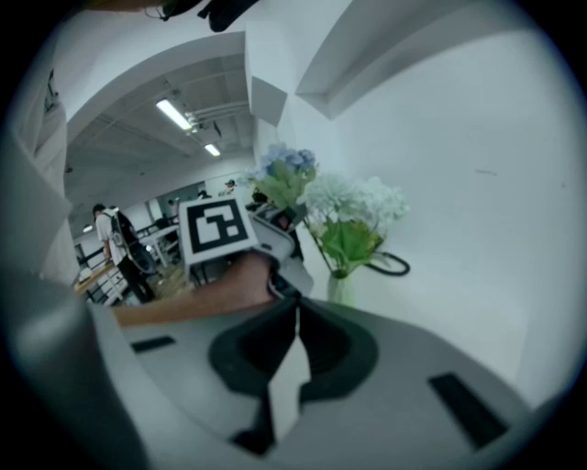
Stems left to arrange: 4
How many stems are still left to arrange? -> 4 stems
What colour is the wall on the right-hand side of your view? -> White
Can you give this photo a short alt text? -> A fisheye view of a gripper device near flowers in a vase, with a marker held up beside them.
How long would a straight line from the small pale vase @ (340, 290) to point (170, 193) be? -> 6.688 m
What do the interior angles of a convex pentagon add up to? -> They add up to 540 degrees.
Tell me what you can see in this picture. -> I see flowers by a white wall, an arm reaching in with a device bearing a square black-and-white marker, and people in a room behind.
